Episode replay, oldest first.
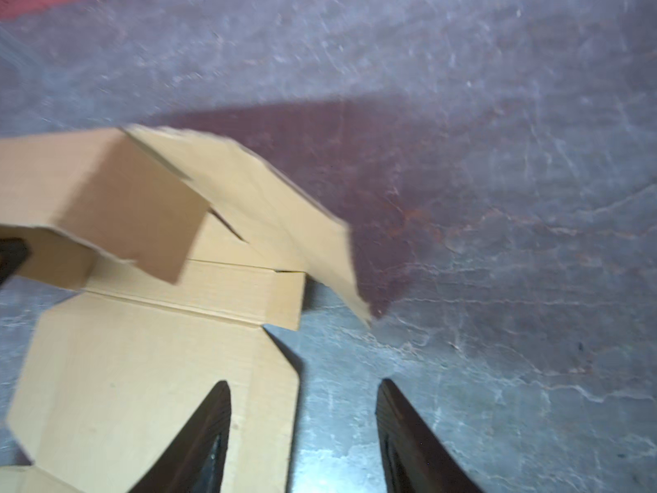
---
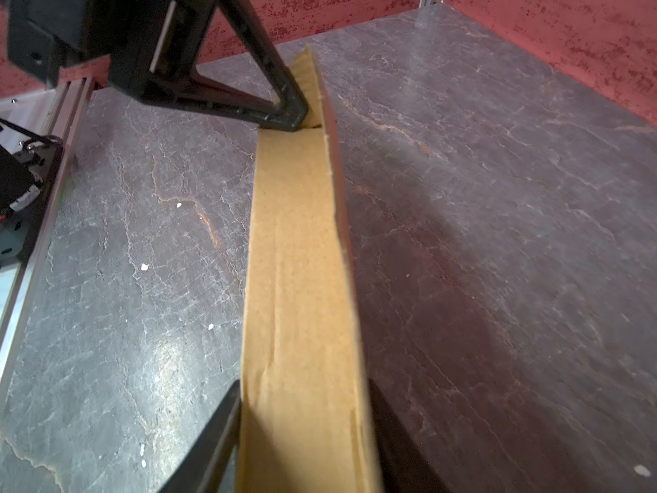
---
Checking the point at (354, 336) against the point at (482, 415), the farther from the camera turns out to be the point at (482, 415).
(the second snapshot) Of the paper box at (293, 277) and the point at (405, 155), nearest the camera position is the paper box at (293, 277).
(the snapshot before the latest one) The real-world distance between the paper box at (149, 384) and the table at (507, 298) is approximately 26.0 cm.
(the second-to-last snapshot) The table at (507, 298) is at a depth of 17.8 cm.
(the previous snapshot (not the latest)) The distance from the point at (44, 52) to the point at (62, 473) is 51.1 cm.
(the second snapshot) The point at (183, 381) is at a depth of 21.4 cm.
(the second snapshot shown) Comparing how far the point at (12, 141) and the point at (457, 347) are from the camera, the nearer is the point at (457, 347).
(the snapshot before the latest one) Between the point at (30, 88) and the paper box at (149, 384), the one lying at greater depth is the point at (30, 88).
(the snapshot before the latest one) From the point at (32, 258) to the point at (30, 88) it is 32.1 cm.
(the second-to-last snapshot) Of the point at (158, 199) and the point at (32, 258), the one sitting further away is the point at (32, 258).
